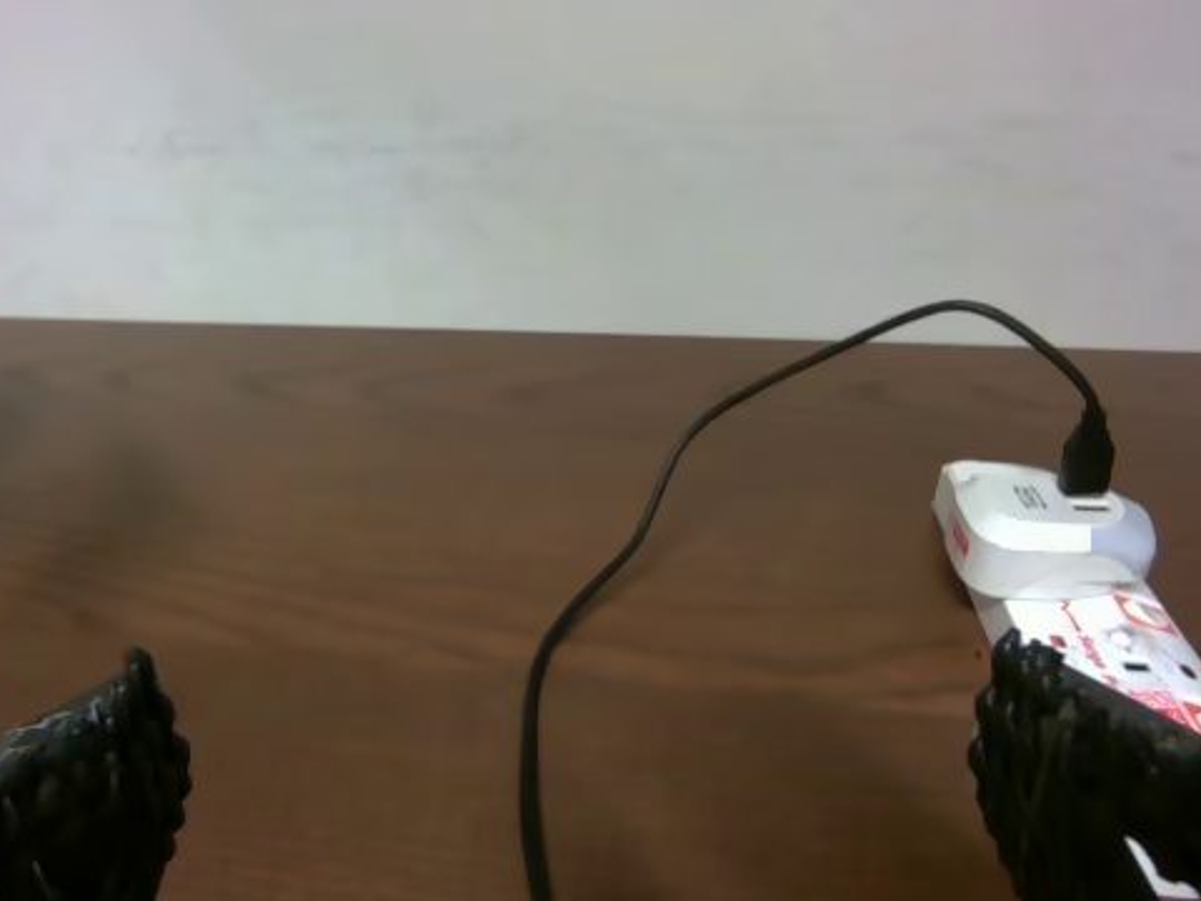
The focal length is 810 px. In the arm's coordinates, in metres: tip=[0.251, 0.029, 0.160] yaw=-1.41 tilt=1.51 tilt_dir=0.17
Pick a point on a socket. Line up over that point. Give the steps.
Socket: pixel (1072, 564)
Going straight down, the gripper lands: below the image
Error right in the image ~ 0.185 m
Error up in the image ~ 0.183 m
Image right, in the arm's axes = (cos(yaw), sin(yaw)) = (cos(-1.41), sin(-1.41)) = (0.160, -0.987)
Image up, in the arm's axes = (-sin(yaw), cos(yaw)) = (0.987, 0.160)
Move = error right * image right + error up * image up = 0.185 * (0.160, -0.987) + 0.183 * (0.987, 0.160) = (0.210, -0.153) m
Goal = tip + move = (0.251, 0.029) + (0.210, -0.153) = (0.461, -0.124) m
Distance to move = sqrt(0.210**2 + (-0.153)**2) = 0.260 m
Lined up before the move (within 0.02 m)? 0.260 >= 0.02, so no
